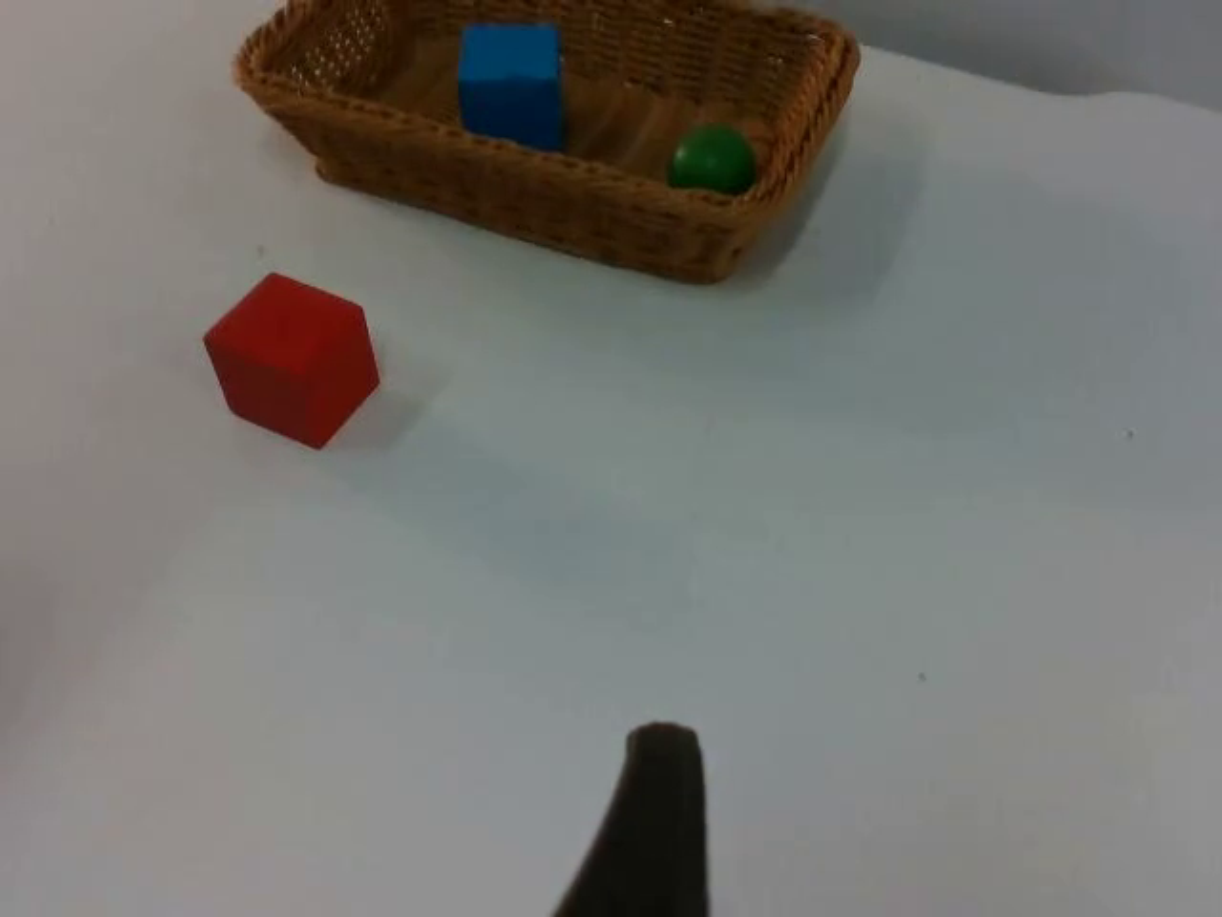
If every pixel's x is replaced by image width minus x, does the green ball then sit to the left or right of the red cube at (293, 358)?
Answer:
left
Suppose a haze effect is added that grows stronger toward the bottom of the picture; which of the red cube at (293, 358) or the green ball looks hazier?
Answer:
the red cube
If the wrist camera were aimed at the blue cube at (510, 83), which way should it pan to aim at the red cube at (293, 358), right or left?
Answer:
left
